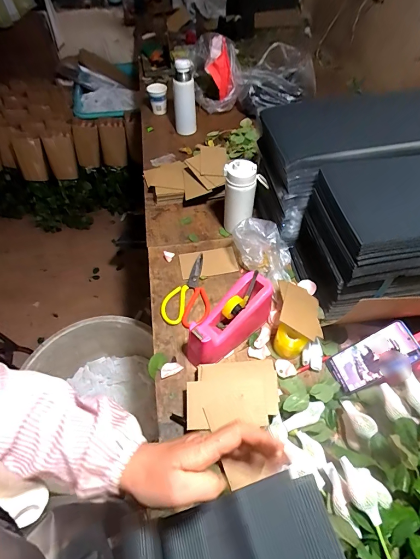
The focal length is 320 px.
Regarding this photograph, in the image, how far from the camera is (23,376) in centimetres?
36.7

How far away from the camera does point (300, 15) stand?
6.453 feet

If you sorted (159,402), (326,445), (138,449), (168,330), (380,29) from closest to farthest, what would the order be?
(138,449) → (326,445) → (159,402) → (168,330) → (380,29)

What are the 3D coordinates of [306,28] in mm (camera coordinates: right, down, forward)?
(555, -1446, 1849)

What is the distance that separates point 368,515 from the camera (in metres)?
0.419

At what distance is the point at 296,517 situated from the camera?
35.1cm

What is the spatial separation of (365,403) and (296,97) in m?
1.093

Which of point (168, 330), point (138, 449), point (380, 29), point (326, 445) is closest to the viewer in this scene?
point (138, 449)

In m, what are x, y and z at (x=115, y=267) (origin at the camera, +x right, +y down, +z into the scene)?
(-0.539, -0.070, 1.825)

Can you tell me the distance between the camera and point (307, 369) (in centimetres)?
64.3

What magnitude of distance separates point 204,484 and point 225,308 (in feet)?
1.177

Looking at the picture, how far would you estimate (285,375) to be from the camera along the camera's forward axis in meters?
0.634

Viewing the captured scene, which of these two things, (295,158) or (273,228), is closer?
(295,158)

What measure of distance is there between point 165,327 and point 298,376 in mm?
295

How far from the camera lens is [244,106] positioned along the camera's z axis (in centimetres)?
123.7

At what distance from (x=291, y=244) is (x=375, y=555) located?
23.50 inches

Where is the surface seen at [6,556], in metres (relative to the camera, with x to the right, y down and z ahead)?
(-0.146, 0.199, 0.231)

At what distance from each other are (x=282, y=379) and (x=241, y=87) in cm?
107.0

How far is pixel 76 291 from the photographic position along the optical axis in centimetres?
175.7

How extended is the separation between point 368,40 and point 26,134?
1773 millimetres

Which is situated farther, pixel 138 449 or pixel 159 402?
pixel 159 402

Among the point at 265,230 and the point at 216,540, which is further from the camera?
the point at 265,230

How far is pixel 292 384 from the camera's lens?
2.040 feet
